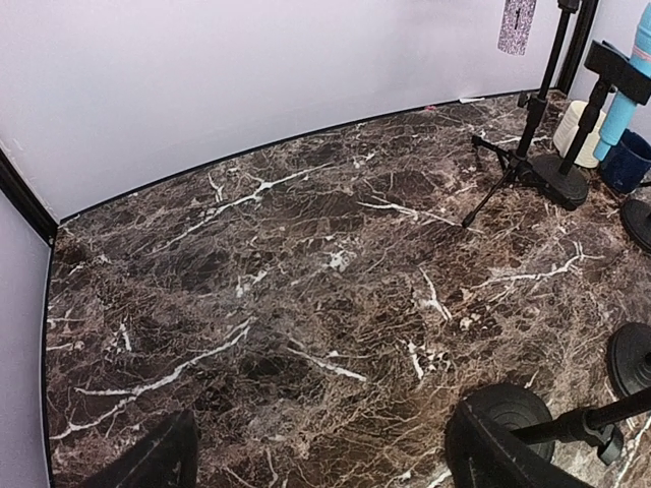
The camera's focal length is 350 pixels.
point x=556, y=189 depth (from camera) ... 0.423m
shallower of point x=527, y=207 and point x=548, y=69 ... point x=548, y=69
estimated depth of point x=177, y=345 ... 0.348m
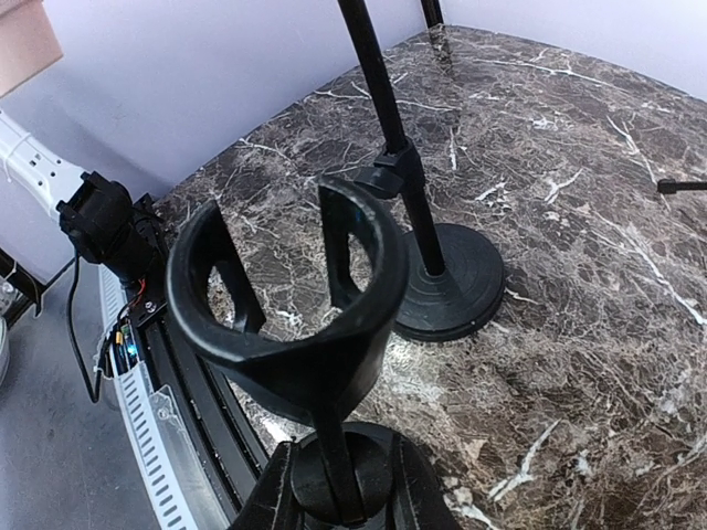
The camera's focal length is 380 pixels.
point x=602, y=54 depth (from camera) ... 0.464m
shallower of point x=588, y=472 and point x=187, y=166 ... point x=588, y=472
estimated depth of point x=64, y=403 ... 0.372m
